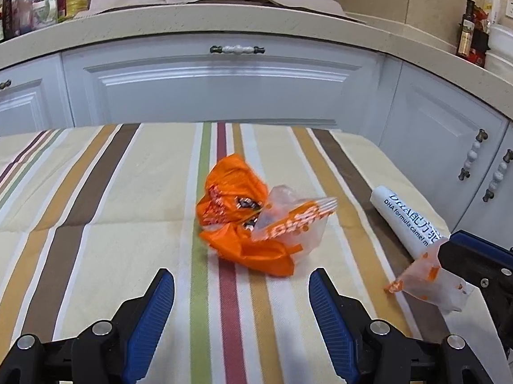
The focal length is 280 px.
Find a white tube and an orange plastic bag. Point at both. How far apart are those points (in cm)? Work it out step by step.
White tube: pixel (414, 230), depth ≈ 19.8 cm
Orange plastic bag: pixel (260, 228), depth ≈ 16.7 cm
Difference across the image ≈ 13.3 cm
Depth difference = 19.8 − 16.7 = 3.1 cm
Straight-line distance = √(difference across the image² + depth difference²) = √(13.3² + 3.1²) = 13.7 cm
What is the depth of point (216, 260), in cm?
20.3
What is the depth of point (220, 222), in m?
0.19
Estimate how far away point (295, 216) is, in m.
0.16
